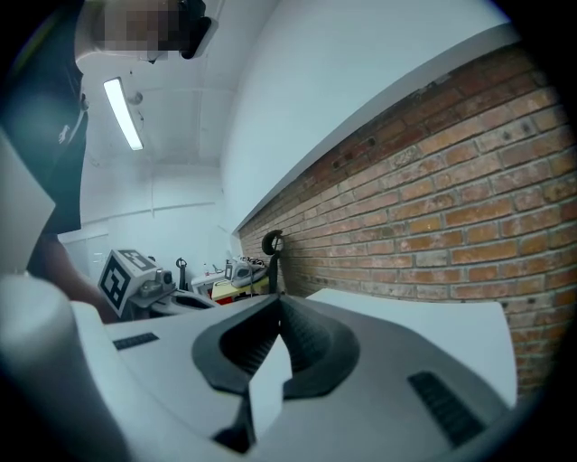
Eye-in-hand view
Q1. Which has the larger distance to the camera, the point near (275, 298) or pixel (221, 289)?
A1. pixel (221, 289)

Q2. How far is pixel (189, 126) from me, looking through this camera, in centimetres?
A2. 149.1

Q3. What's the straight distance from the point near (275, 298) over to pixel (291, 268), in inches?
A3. 37.6

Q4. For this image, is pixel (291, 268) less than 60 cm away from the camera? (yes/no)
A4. no

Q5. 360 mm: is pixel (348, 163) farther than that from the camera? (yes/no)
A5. yes

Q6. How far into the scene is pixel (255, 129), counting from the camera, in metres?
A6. 0.932

